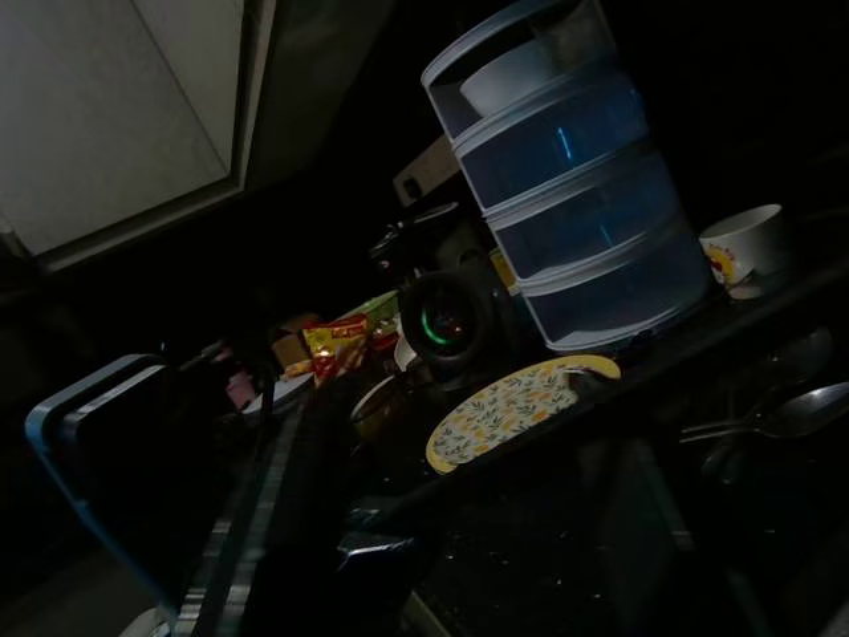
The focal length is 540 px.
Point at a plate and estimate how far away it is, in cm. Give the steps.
Pixel: (532, 394)
Endpoints: (426, 452), (601, 357)
Apparent size = sqrt((601 - 426)**2 + (452 - 357)**2) = 199 px
True size ~ 20.6 cm
Distance = focal length * true size / apparent size = 540 * 20.6 / 199 = 55.9 cm
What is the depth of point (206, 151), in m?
1.150
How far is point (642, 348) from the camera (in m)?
0.573
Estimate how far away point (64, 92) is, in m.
0.916
